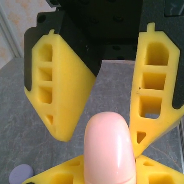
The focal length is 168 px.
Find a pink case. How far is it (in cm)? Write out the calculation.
Position in the image: (110, 149)
Edge pixels: (83, 158), (134, 158)
Size in the image = 134 - 83 = 51 px
Physical size ≈ 1.9 cm
Distance = focal length · physical size / size in the image = 168 · 1.9 / 51 = 6.3 cm
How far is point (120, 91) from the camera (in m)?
0.57
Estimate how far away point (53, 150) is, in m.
0.42
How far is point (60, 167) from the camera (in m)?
0.07
